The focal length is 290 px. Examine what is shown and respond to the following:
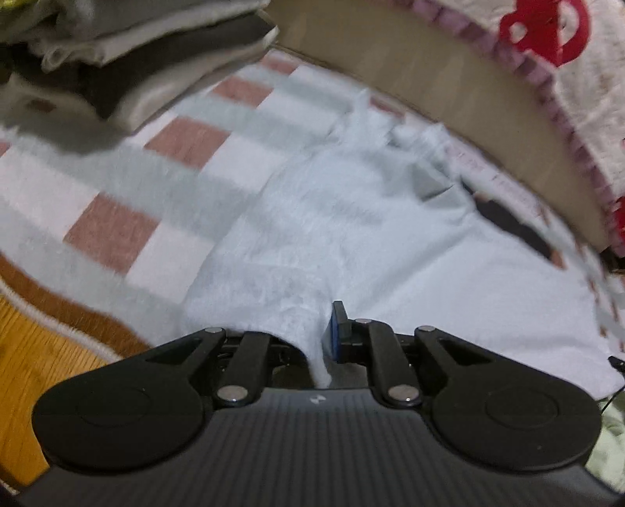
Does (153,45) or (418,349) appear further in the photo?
(153,45)

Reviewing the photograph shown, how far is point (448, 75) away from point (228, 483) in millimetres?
612

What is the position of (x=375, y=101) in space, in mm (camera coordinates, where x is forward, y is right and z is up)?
(470, 106, 257)

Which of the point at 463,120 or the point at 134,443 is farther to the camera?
the point at 463,120

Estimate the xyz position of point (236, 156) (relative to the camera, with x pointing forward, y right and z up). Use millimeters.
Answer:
(274, -79, 88)

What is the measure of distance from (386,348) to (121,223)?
210 millimetres

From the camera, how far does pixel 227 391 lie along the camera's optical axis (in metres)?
0.061

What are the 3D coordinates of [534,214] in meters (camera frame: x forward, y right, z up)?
(0.477, 0.451, 0.064)

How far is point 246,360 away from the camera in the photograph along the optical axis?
0.076 meters

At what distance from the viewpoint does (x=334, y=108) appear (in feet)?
1.308

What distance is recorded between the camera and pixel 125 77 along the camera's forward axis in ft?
0.632

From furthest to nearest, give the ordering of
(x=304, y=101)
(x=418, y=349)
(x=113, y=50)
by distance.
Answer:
(x=304, y=101) > (x=113, y=50) > (x=418, y=349)

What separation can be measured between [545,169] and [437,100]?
0.312 meters

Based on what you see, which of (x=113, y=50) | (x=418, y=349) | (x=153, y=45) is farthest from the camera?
(x=153, y=45)

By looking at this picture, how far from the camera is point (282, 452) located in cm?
4.5

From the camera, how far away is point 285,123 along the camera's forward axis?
1.094 ft

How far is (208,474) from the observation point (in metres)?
0.037

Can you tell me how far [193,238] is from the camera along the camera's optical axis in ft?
0.686

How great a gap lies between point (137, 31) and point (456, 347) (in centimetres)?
30.3

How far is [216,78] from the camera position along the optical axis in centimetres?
34.7

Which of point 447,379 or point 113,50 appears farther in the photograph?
point 113,50

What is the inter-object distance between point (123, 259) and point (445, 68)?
0.578m

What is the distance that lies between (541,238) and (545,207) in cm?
17.7
